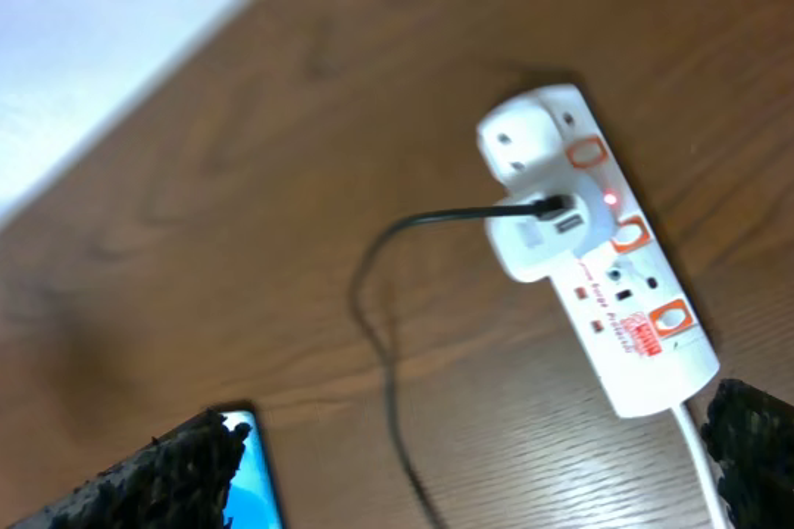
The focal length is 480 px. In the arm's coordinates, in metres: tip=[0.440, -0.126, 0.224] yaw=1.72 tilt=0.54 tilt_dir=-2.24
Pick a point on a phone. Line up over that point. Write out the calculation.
Phone: pixel (255, 469)
Where the gripper would land: (584, 305)
Error right in the picture ≈ -0.291 m
Error up in the picture ≈ -0.170 m
Picture right, in the arm's axes = (cos(yaw), sin(yaw)) = (cos(1.72), sin(1.72)) = (-0.149, 0.989)
Picture up, in the arm's axes = (-sin(yaw), cos(yaw)) = (-0.989, -0.149)
Move = error right * picture right + error up * picture up = -0.291 * (-0.149, 0.989) + (-0.170) * (-0.989, -0.149) = (0.211, -0.262) m
Goal = tip + move = (0.440, -0.126) + (0.211, -0.262) = (0.651, -0.388) m
Distance to move = sqrt(0.211^2 + (-0.262)^2) = 0.336 m
Lined up before the move (within 0.02 m)? 0.336 >= 0.02, so no
